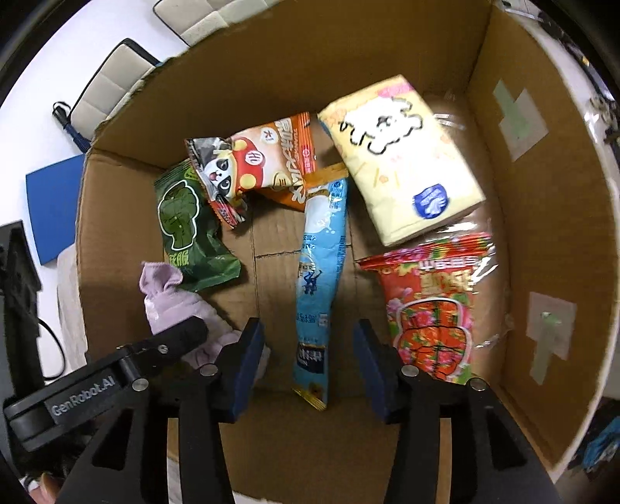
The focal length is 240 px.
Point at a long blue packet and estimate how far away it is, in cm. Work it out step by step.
Pixel: (322, 264)
Endpoints: (296, 284), (336, 289)
Size in pixels = √((336 - 296)² + (289 - 284)²) = 40 px
True size ≈ 2.4 cm
Distance = focal length · true size / size in pixels = 240 · 2.4 / 40 = 14.4 cm
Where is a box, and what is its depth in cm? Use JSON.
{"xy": [271, 78], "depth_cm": 12.2}
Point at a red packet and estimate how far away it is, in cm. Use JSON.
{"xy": [430, 306], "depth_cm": 11.8}
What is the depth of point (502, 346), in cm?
11.3
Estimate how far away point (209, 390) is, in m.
0.066
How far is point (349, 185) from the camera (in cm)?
14.4
